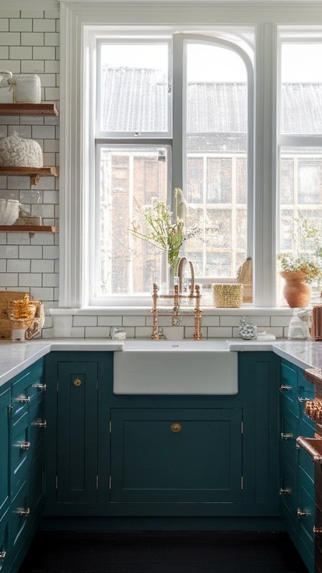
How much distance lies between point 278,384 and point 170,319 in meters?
0.90

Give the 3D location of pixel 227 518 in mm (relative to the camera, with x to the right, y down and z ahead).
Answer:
(345, 1203, 4089)

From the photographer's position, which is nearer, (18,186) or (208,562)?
(208,562)

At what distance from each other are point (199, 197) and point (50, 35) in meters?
1.29

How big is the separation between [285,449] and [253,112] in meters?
2.06

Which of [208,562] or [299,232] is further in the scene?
[299,232]

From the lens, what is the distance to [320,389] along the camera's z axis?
2.97 m

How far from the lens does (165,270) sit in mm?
4823

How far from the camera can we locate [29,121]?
468 cm

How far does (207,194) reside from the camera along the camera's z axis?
4.83 meters

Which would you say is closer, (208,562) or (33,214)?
(208,562)

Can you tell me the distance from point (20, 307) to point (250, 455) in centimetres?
148

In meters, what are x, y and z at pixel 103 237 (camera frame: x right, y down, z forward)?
(-0.35, -0.30, 4.86)

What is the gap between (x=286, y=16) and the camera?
4.69 meters

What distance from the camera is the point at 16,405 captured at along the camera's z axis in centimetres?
326

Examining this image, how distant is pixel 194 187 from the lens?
4.83m

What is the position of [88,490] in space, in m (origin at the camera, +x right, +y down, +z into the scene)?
(-0.37, 1.05, 4.07)

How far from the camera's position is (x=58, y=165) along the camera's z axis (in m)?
4.67

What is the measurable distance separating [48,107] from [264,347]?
1797 mm

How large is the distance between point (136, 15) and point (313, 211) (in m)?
1.57

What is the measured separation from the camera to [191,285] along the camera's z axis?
15.4 ft
